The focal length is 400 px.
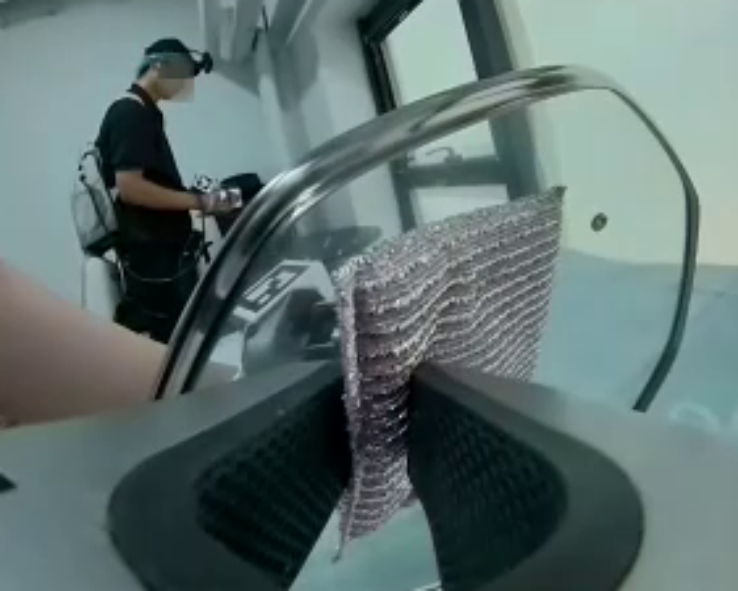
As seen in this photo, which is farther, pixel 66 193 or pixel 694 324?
pixel 66 193

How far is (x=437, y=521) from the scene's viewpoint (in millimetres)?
108

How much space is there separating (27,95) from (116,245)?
76.92 inches

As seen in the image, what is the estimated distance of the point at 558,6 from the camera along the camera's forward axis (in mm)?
864

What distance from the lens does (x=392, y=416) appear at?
0.365 feet

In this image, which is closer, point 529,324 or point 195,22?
point 529,324

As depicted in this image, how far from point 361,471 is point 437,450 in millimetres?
26

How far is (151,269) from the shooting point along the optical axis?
1.417 metres

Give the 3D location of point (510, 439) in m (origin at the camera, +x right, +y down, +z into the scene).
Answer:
(0.027, 0.029, 0.077)

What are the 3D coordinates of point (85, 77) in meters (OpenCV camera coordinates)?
(-2.015, -1.365, 2.124)

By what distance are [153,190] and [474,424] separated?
1480 millimetres

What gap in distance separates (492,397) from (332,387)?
0.038 metres

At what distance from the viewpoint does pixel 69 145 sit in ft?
7.296

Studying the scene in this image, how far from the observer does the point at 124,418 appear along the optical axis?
0.077 metres

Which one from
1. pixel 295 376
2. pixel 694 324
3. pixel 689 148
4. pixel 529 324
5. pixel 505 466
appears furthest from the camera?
pixel 689 148

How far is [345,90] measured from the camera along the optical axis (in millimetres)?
1876

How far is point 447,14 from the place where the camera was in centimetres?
125.8

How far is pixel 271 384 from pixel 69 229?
10.109ft

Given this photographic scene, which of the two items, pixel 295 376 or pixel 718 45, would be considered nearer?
pixel 295 376

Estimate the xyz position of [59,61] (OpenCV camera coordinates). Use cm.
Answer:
(-221.9, -145.5, 202.6)

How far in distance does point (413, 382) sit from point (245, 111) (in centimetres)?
296.8

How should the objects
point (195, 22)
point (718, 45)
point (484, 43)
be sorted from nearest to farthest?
1. point (718, 45)
2. point (484, 43)
3. point (195, 22)

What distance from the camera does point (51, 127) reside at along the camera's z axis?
7.038 ft
